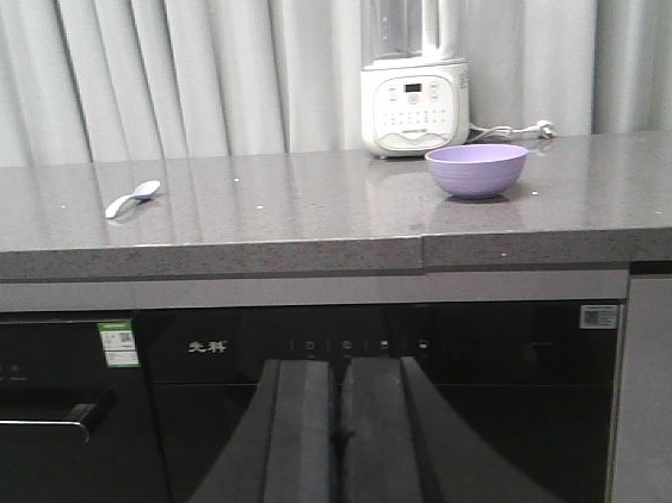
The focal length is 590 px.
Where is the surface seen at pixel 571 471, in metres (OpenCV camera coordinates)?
(0.296, 0.277, 0.754)

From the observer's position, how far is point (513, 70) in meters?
1.193

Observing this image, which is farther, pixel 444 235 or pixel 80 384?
pixel 80 384

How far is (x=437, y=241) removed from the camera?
0.665 m

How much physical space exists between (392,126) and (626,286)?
533 mm

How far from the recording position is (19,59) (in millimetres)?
1348

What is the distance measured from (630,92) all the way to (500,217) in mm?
664

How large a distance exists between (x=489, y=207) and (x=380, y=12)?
21.33 inches

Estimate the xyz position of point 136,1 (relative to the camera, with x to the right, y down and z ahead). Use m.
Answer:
(-0.417, -0.525, 1.248)

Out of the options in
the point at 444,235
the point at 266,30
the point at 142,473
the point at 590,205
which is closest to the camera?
the point at 444,235

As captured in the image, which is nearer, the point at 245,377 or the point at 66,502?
the point at 245,377

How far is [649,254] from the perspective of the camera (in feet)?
2.096

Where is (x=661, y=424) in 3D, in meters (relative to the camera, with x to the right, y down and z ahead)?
(0.388, 0.207, 0.713)

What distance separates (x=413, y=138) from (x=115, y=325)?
602 mm

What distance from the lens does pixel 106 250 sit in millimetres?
732

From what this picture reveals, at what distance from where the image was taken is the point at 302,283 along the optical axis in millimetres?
718

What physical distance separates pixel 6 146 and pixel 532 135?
3.932 ft

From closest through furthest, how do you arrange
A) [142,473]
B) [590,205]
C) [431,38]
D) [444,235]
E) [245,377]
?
[444,235] → [590,205] → [245,377] → [142,473] → [431,38]

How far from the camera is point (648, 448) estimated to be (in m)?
0.726

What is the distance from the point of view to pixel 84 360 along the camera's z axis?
0.794 metres

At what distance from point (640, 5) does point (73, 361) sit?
1156 millimetres

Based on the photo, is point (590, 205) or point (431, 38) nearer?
point (590, 205)

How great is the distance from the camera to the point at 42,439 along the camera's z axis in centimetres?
79.6
